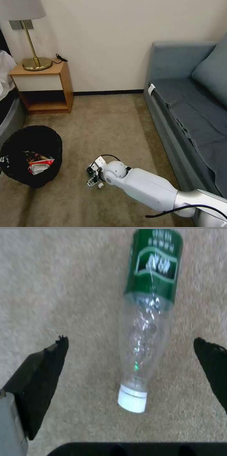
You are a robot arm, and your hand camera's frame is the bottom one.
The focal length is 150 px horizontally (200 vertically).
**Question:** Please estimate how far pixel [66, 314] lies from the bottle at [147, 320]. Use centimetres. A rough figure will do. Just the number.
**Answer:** 11

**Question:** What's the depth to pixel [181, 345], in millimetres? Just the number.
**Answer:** 193

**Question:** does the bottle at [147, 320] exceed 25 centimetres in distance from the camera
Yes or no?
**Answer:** No

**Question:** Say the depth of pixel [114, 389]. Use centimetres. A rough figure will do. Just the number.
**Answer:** 19

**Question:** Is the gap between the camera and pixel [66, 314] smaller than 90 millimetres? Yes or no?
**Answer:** No

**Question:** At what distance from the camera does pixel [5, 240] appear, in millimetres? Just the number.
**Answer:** 217

